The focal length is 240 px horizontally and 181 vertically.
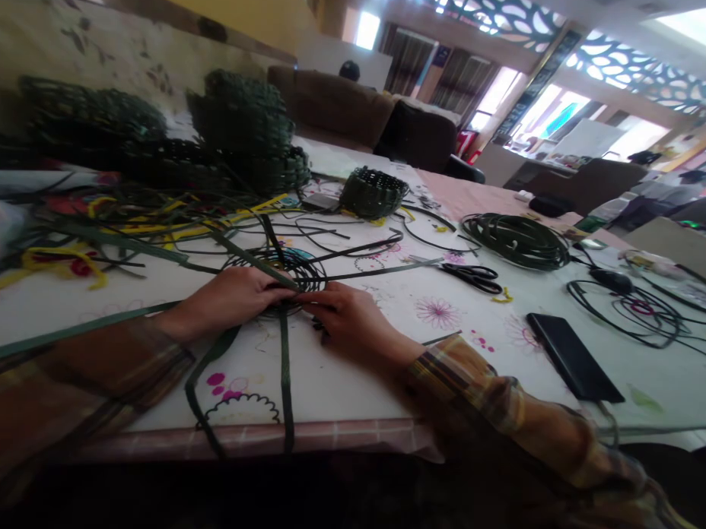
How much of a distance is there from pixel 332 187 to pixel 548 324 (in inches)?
26.02

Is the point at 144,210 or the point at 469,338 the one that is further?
the point at 144,210

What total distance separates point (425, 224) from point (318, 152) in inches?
21.06

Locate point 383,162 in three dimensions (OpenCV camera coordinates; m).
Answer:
(0.136, -0.585, 1.032)

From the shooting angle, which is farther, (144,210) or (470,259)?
(470,259)

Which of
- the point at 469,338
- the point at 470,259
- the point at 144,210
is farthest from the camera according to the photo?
the point at 470,259

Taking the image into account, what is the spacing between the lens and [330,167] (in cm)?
73.8

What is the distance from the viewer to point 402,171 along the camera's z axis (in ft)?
3.321

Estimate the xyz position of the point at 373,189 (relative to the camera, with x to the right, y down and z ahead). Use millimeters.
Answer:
(44, -211, 508)

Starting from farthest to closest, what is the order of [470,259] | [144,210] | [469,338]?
1. [470,259]
2. [144,210]
3. [469,338]

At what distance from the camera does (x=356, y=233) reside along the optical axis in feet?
1.684

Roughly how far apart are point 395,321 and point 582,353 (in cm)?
32.0

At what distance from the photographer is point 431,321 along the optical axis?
35.2cm

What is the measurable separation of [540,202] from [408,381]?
1188 mm

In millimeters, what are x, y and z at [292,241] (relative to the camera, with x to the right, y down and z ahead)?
(-110, -57, 443)

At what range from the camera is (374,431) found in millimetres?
223

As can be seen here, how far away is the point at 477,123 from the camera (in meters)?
4.804

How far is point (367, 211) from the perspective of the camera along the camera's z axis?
1.819 ft

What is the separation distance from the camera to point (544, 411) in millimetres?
208

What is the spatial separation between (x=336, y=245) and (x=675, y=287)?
1071 mm

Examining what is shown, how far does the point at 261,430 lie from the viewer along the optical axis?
0.696 feet

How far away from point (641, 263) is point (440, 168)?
4.184ft
